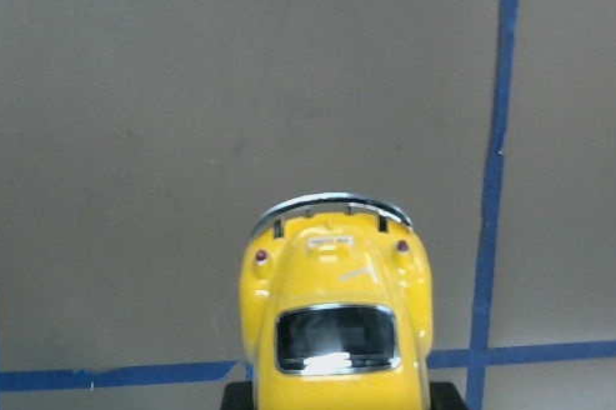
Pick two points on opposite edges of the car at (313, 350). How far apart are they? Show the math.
Physical span: about 4.4 cm
Opposite edges: (245, 350), (429, 350)
Span in pixels = 429 - 245 = 184 px
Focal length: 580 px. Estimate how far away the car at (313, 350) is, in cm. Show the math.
Distance = focal length * physical span / span in pixels = 580 * 4.4 / 184 = 13.9 cm
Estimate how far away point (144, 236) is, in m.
0.263
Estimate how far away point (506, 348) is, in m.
0.299
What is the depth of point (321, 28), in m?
0.259
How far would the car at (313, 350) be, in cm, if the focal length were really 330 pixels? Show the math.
Distance = focal length * physical span / span in pixels = 330 * 4.4 / 184 = 7.9 cm
